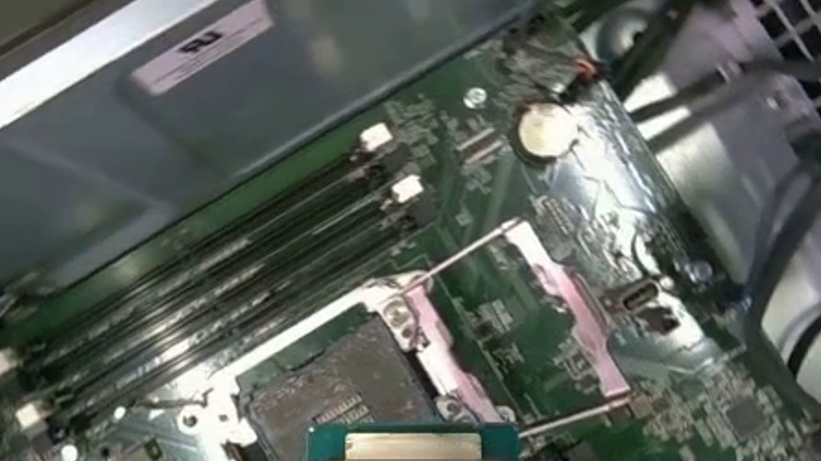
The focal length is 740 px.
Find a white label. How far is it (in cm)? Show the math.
Position in the image: (220, 39)
Opposite edges: (142, 86), (266, 10)
Span in pixels = sqrt((266 - 142)^2 + (86 - 10)^2) = 145 px
True span ≈ 3.1 cm
Distance from the camera = focal length * true span / span in pixels = 740 * 3.1 / 145 = 15.8 cm
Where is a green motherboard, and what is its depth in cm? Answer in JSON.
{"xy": [82, 404], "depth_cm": 25.7}
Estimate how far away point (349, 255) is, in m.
0.26
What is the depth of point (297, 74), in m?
0.20
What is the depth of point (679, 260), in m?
0.26
